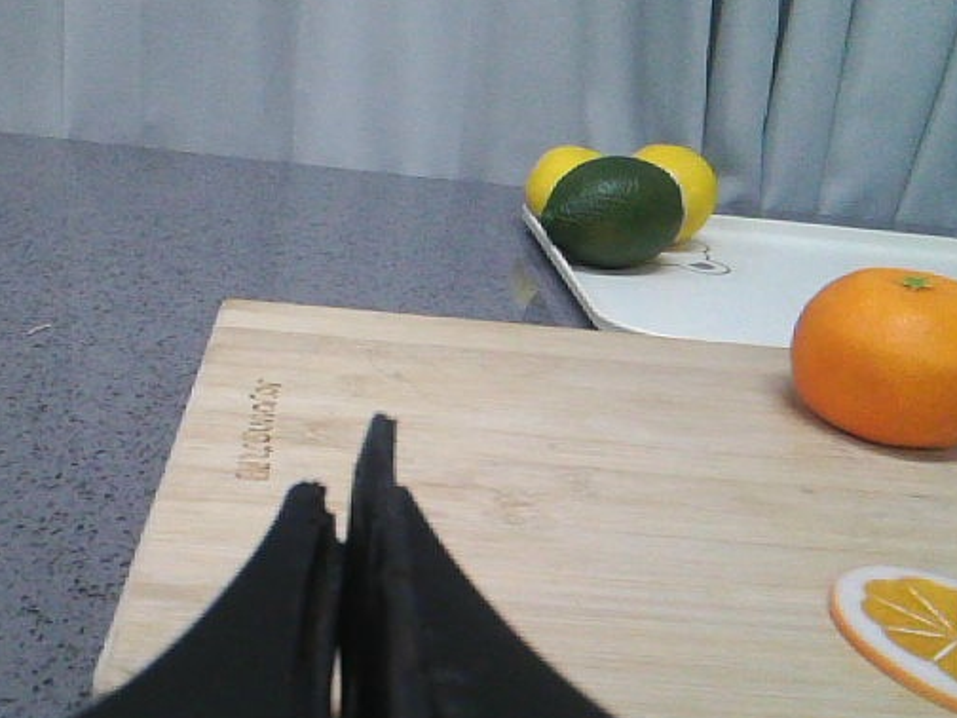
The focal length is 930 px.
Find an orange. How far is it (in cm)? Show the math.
Pixel: (878, 339)
Endpoints: (877, 268), (877, 441)
Apparent span = 441 − 268 = 173 px
True span ≈ 6.6 cm
Distance from the camera = focal length × true span / apparent span = 930 × 6.6 / 173 = 35.5 cm
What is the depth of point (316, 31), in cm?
73.4
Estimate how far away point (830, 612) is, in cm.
24.4
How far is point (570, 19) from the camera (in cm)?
73.4
